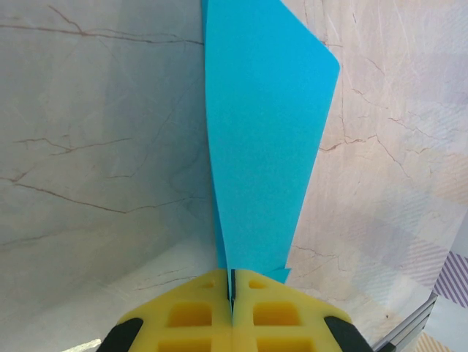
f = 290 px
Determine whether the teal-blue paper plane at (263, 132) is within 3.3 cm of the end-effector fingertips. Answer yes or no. No
